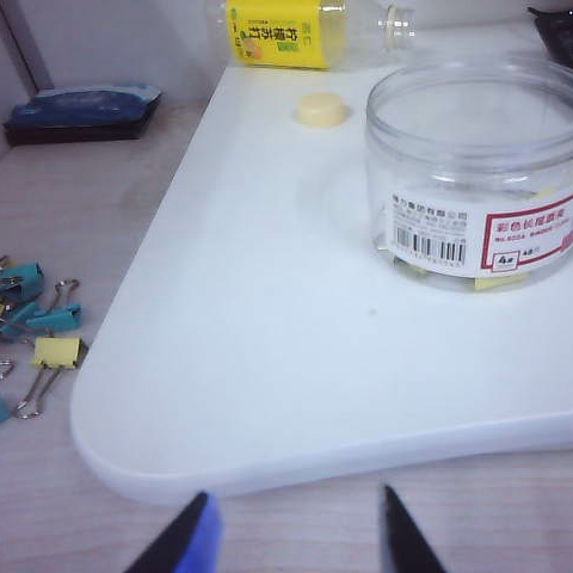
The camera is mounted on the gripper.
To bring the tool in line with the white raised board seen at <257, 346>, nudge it left.
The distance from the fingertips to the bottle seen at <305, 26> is 411 mm.
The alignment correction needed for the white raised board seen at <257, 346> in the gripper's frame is 30 mm to the left and 49 mm down.
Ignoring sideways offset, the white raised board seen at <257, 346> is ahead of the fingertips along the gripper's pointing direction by 117 mm.
